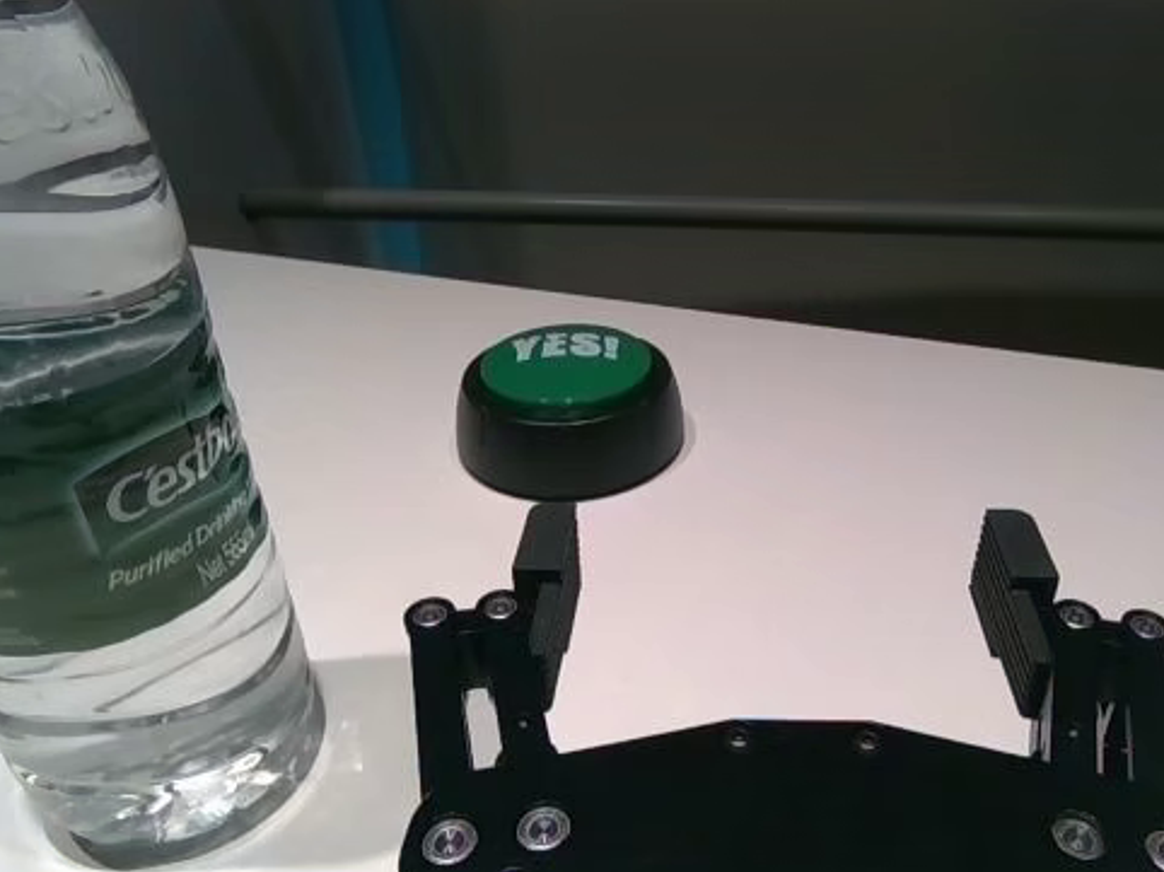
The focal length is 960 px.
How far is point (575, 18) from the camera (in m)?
0.72
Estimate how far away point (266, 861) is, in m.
0.22
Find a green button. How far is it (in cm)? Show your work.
Location: (571, 414)
Edges: (457, 413), (682, 413)
Apparent size = 682 − 457 = 225 px
True size ≈ 8.1 cm
Distance from the camera = focal length × true size ÷ apparent size = 960 × 8.1 ÷ 225 = 34.6 cm
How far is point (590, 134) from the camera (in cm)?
77.9
